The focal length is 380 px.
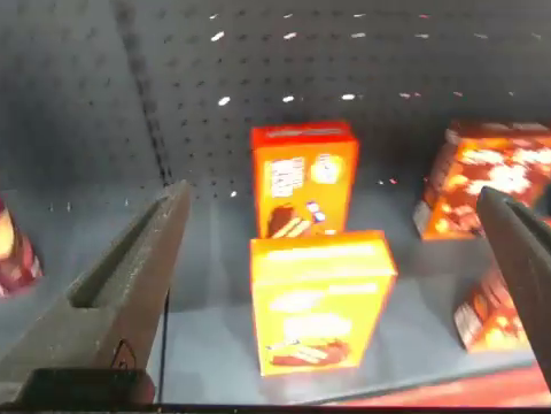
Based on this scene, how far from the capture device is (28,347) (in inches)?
2.76

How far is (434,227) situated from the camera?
0.520 meters

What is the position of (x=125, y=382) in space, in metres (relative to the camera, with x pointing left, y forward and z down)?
(0.025, 0.064, 0.029)

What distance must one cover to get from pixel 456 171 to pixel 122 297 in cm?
45.8

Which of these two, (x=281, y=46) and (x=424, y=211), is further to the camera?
(x=424, y=211)

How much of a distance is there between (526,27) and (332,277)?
1.262 feet

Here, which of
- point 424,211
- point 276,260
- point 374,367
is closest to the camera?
point 276,260

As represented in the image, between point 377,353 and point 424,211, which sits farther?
point 424,211

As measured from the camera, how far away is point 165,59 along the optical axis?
396 mm

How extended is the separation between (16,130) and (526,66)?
2.000ft

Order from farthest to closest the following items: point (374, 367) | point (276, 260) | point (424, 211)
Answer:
point (424, 211), point (374, 367), point (276, 260)

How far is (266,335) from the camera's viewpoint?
32.4cm

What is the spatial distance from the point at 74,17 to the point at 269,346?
1.152 feet

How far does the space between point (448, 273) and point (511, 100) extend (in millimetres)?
251

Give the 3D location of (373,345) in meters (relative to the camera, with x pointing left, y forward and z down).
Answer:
(-0.110, 0.409, 0.155)

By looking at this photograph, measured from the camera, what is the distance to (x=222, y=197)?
0.542 m

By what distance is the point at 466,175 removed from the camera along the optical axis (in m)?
0.455

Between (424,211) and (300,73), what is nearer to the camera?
(300,73)

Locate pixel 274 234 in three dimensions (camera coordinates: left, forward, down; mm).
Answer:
(0, 472, 34)

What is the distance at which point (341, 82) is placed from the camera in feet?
1.425

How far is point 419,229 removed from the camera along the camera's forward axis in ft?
1.789

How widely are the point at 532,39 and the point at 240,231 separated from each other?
0.438 m

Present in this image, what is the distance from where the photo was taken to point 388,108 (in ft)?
1.536
